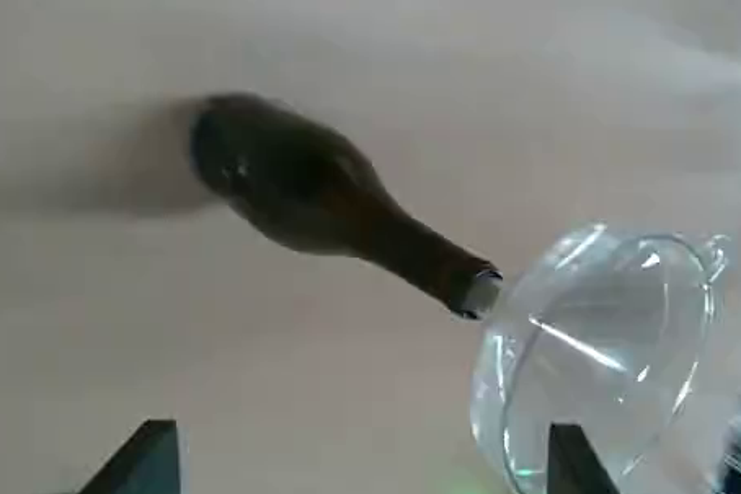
tcp to the bottle at x=291, y=173 along the approach axis, how far
9.3 inches.
How much do I need to move up or down, in my own frame, to center the gripper on the bottle at x=291, y=173?
Up by 2.1 inches.
Do you need to move left to be aligned with the bottle at x=291, y=173? Yes or no?
Yes.
